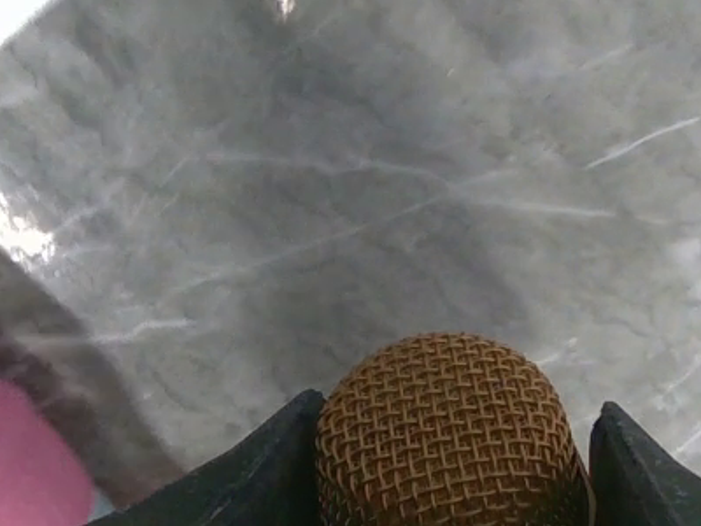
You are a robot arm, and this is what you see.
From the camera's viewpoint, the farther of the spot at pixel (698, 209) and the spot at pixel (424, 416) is the spot at pixel (698, 209).
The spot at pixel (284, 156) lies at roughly sixteen centimetres from the camera.
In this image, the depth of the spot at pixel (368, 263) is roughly eighteen centimetres.
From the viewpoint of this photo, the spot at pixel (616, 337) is twenty centimetres away.
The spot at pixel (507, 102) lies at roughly seventeen centimetres from the camera.
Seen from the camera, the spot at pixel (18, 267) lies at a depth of sixteen centimetres.
